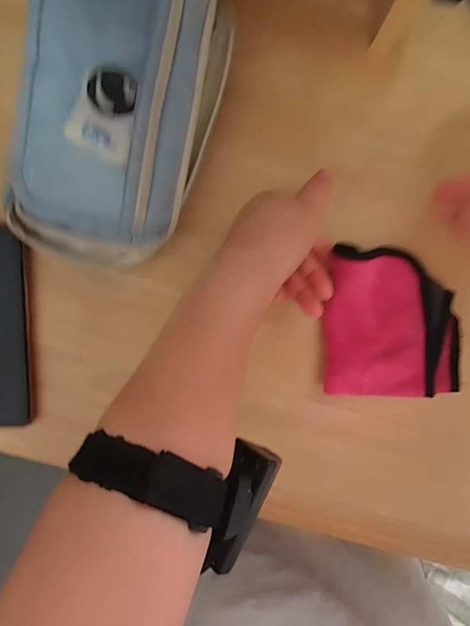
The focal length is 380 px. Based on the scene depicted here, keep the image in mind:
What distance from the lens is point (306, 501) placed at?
333 mm

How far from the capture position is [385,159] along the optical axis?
1.025 feet

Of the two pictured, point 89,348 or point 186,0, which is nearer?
point 186,0

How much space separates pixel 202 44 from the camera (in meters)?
0.262

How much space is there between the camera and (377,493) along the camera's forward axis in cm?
34.3

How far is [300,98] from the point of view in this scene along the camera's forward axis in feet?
0.983

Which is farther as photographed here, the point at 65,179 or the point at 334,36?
the point at 334,36

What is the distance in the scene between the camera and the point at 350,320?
30.1 cm

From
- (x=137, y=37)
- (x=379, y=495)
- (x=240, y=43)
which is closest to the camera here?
(x=137, y=37)

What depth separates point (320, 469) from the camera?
33.3 cm

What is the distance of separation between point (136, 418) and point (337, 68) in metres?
0.302

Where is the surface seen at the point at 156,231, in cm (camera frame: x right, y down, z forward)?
(-5.5, -5.8, 27.6)

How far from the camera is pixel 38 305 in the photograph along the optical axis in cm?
31.9

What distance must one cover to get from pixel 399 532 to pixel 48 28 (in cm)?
47.8

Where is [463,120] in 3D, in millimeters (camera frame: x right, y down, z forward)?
(194, -164, 308)

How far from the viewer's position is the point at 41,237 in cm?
29.0

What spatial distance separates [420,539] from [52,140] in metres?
0.442

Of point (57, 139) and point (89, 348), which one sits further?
point (89, 348)

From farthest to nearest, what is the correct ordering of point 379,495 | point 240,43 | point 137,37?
1. point 379,495
2. point 240,43
3. point 137,37

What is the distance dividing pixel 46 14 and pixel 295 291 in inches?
9.59

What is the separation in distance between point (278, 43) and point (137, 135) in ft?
0.468

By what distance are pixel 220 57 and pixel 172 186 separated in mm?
98

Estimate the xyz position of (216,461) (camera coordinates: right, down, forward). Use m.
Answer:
(-0.009, 0.075, 0.199)
